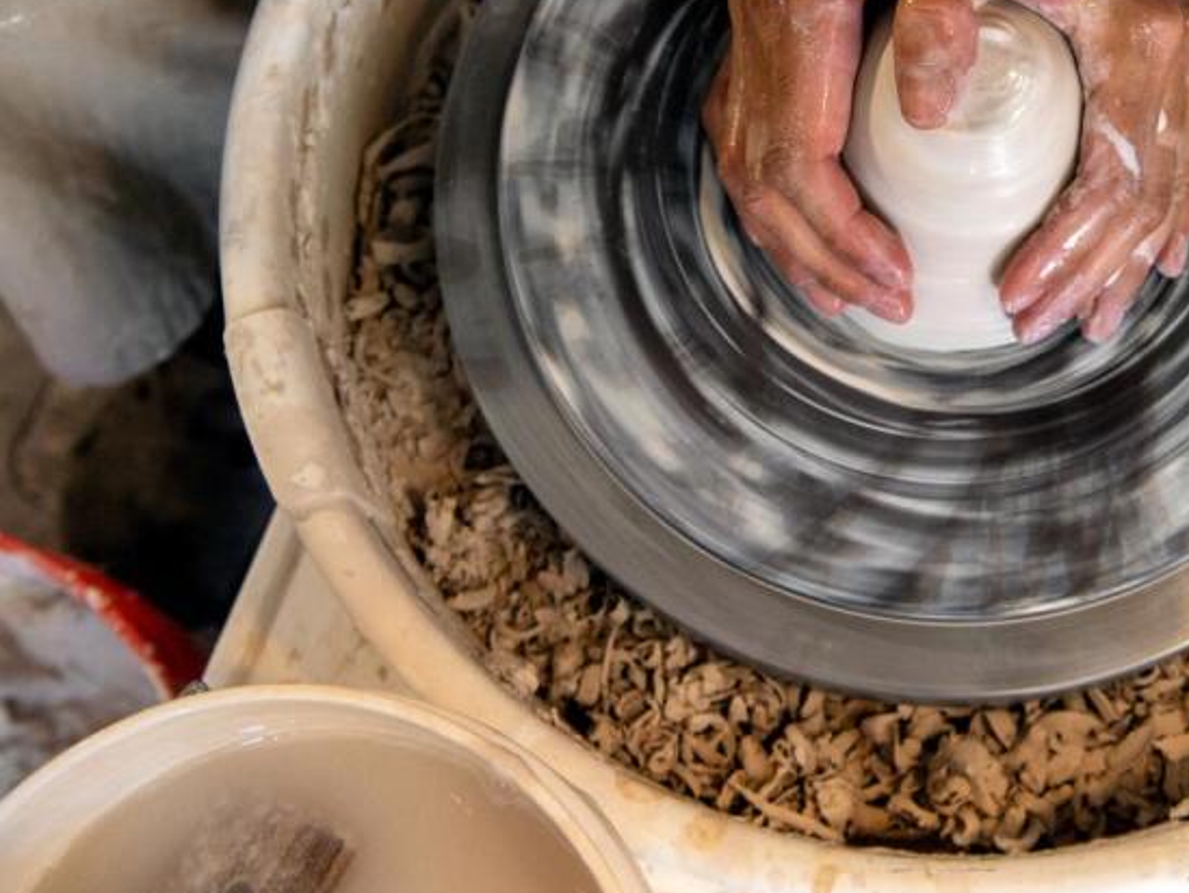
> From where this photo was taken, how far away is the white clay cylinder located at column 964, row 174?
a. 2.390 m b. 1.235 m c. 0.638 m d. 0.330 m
c. 0.638 m
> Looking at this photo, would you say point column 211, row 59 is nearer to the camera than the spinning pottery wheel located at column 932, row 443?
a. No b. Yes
a. No
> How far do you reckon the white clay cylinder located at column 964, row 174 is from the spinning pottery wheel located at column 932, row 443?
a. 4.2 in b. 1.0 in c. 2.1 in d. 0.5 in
a. 4.2 in
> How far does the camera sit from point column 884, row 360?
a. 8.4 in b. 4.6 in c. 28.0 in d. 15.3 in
c. 28.0 in
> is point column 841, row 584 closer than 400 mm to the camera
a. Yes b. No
b. No
